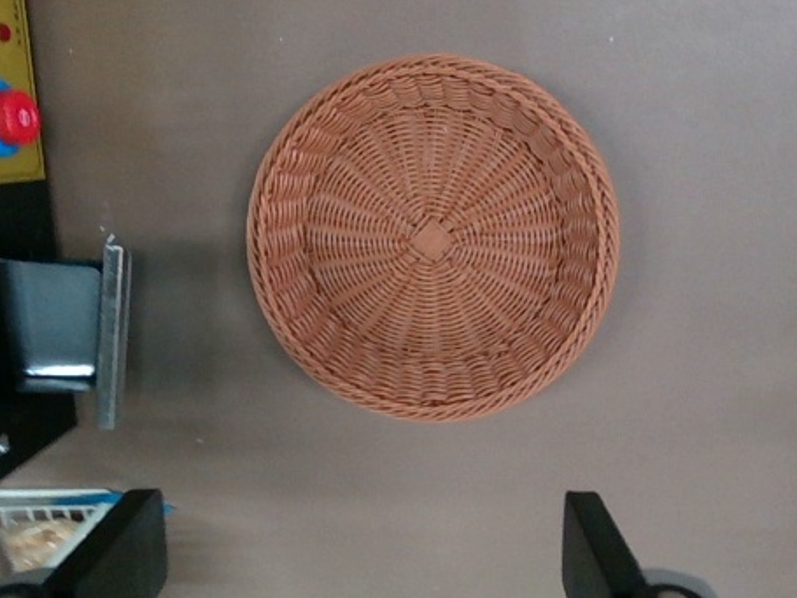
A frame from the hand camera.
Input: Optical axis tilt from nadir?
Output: ~17°.
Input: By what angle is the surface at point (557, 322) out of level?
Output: ~56°.
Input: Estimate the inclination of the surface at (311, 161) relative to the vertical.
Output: ~36°.
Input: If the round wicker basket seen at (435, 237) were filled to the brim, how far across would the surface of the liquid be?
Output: ~27 cm.
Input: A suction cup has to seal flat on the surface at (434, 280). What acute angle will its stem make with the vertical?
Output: ~1°.
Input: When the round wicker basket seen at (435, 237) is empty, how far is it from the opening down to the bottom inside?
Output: ~4 cm.
